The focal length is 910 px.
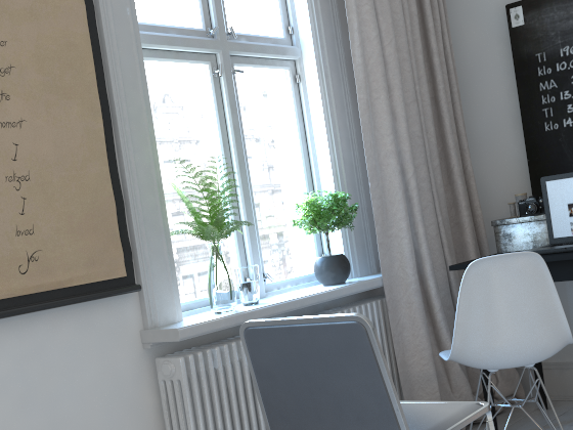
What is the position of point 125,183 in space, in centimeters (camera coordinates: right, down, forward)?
(-54, -10, 305)

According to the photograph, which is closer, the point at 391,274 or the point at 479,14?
the point at 391,274

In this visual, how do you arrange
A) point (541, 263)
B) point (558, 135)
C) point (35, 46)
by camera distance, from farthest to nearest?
1. point (558, 135)
2. point (541, 263)
3. point (35, 46)

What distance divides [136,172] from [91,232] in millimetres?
305

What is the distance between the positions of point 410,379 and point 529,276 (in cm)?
100

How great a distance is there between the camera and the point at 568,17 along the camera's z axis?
416 cm

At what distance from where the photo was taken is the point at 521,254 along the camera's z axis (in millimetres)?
3093

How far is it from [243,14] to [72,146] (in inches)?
50.4

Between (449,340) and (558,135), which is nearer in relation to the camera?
(449,340)

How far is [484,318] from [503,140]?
1.53 meters

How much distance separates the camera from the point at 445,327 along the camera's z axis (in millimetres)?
3975

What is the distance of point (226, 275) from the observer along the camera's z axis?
3.24 meters

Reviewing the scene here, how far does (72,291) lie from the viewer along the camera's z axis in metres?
2.80

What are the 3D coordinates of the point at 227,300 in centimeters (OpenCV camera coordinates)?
(-21, 30, 322)

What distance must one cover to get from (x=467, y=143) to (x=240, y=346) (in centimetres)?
180

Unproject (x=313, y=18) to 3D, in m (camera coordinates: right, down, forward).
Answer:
(0.12, -0.87, 4.05)

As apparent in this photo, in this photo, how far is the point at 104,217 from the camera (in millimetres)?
2939

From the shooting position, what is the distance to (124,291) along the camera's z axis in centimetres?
295

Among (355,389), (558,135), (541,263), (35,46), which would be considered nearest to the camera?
(355,389)

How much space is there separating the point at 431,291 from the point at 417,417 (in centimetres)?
153

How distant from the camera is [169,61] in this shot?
346 centimetres

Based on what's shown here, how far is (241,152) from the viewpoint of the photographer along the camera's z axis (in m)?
3.67

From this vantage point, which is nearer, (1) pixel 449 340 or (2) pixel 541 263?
(2) pixel 541 263
